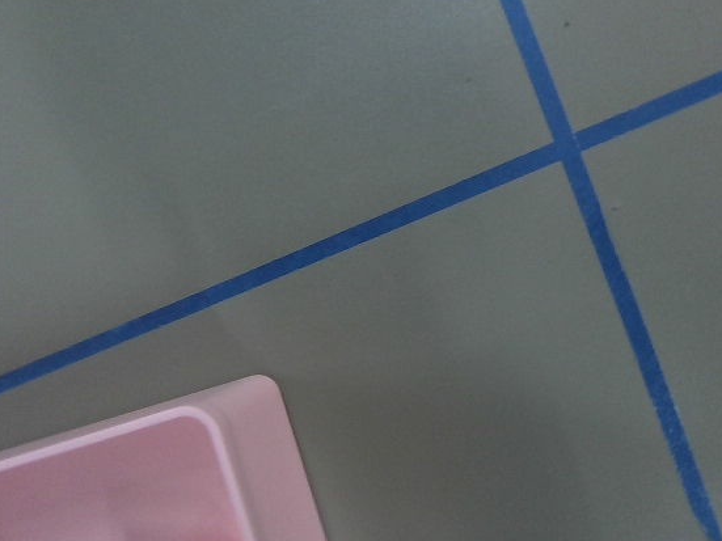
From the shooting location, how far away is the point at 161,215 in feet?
1.139

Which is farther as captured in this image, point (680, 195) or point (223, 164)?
point (223, 164)

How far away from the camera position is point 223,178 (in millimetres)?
340

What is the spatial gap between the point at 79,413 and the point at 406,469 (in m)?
0.198

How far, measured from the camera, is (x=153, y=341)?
13.90 inches

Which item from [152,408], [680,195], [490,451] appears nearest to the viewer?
[680,195]

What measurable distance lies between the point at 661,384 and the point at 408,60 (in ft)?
0.702

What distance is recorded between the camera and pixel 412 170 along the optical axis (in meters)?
0.323

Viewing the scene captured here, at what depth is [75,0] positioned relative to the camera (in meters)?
0.347

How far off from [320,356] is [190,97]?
0.162 meters

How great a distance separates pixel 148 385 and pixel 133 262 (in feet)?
0.238

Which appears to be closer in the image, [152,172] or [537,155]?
[537,155]

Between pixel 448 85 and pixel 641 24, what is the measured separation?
9.9 centimetres

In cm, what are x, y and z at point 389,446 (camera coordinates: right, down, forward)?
(1.6, 9.8, 33.4)

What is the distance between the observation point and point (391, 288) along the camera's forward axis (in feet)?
1.078

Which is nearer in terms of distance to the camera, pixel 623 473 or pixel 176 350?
pixel 623 473

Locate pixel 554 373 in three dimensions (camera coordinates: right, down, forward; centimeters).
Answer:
(10.2, 5.5, 31.8)

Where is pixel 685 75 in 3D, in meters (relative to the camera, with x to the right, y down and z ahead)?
(0.161, -0.097, 0.298)

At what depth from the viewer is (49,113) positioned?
35.4 cm

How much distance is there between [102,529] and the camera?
0.362 m

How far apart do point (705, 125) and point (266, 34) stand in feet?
0.760

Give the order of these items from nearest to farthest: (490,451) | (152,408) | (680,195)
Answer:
(680,195)
(490,451)
(152,408)

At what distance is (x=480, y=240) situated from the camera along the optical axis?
31.9 cm
